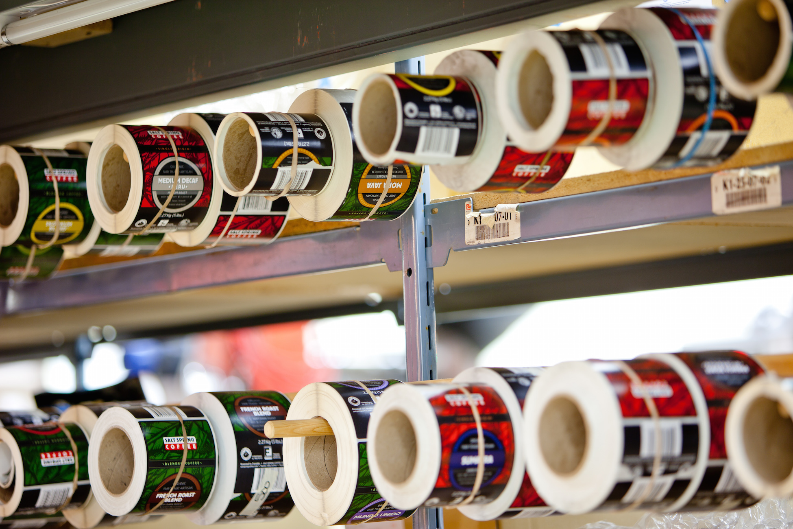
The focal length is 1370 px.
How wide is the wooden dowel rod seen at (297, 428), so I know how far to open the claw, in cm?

1.8 centimetres

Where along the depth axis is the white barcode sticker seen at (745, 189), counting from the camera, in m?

1.417 metres

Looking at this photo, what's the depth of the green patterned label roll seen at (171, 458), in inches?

65.3 inches

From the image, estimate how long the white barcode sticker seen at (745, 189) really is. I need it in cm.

7.4 centimetres

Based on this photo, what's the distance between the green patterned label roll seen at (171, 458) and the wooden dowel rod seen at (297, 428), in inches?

8.9 inches

